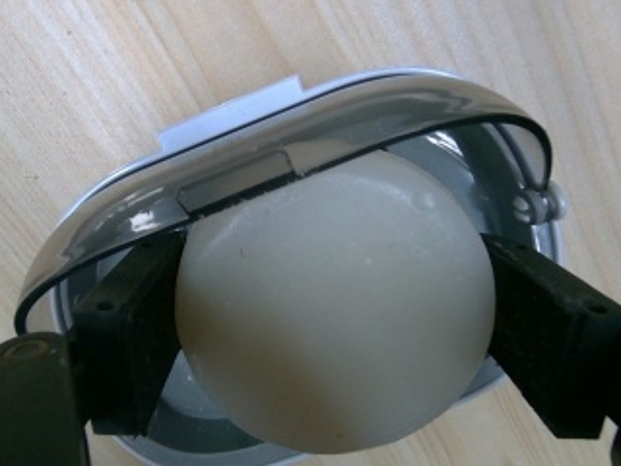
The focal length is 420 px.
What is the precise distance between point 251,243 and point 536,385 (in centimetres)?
5.7

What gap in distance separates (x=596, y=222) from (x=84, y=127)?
0.183 m

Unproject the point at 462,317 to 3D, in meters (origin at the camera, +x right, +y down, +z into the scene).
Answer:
(0.029, 0.016, 0.082)

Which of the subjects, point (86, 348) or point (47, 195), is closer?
point (86, 348)

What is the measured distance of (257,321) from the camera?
0.257 feet

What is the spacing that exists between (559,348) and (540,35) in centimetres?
11.0

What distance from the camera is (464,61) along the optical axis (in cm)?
13.8

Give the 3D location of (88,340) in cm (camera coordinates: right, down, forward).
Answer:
(-3.5, 1.7, 6.5)

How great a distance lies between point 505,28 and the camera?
0.446ft

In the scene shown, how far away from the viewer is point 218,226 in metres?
0.076

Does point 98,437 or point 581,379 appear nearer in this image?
point 581,379

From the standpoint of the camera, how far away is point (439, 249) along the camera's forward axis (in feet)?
0.256

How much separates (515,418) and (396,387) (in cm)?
13.2

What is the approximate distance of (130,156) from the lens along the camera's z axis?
13.8cm

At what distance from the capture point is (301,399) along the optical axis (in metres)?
0.082

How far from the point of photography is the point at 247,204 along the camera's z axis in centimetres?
7.4

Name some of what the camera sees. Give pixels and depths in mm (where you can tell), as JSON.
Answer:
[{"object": "smooth white egg-shaped ball", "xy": [336, 340], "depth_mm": 79}, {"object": "shallow oval grey container", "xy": [268, 146]}]

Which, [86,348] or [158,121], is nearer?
[86,348]
